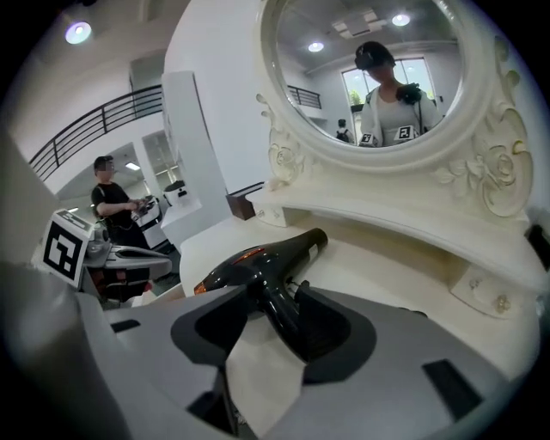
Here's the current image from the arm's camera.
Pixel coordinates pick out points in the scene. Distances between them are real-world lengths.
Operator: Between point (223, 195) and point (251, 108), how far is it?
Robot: approximately 74.8 cm
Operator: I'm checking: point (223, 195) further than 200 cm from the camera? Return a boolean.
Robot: false
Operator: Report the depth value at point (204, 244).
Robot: approximately 40.3 cm
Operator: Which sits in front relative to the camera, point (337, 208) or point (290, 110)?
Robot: point (337, 208)
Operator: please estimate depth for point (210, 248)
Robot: approximately 37.1 cm
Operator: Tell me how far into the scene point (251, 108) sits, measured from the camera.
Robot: approximately 42.8 cm
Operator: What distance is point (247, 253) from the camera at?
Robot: approximately 14.7 cm
